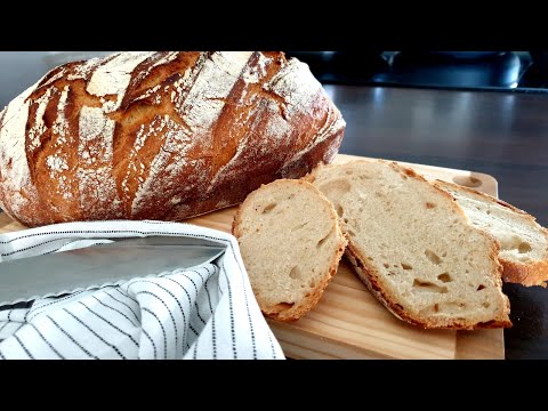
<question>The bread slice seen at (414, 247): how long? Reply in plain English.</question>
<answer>The physical length of the bread slice seen at (414, 247) comes to roughly 14.0 cm.</answer>
